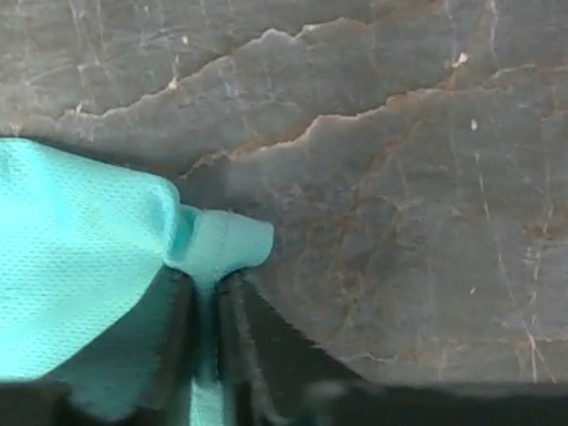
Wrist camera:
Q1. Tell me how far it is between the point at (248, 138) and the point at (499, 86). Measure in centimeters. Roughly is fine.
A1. 6 centimeters

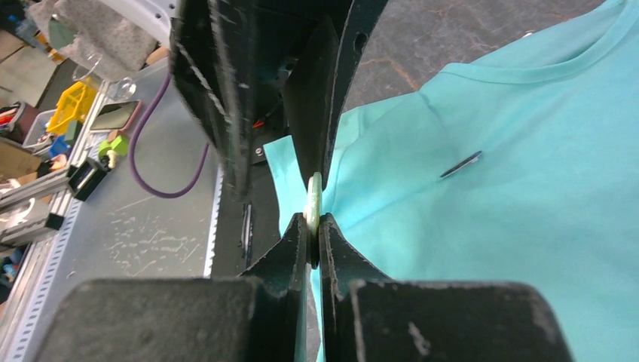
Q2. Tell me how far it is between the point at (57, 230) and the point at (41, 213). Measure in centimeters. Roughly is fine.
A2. 8 centimeters

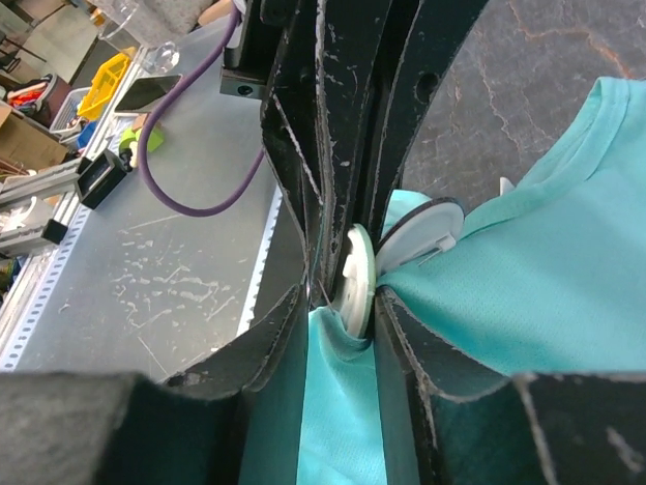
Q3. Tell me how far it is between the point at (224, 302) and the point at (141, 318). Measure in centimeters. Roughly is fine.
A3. 11 centimeters

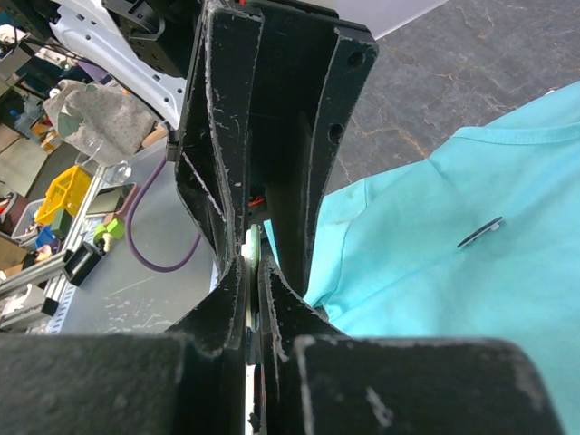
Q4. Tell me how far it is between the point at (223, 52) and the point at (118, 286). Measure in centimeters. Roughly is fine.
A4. 57 centimeters

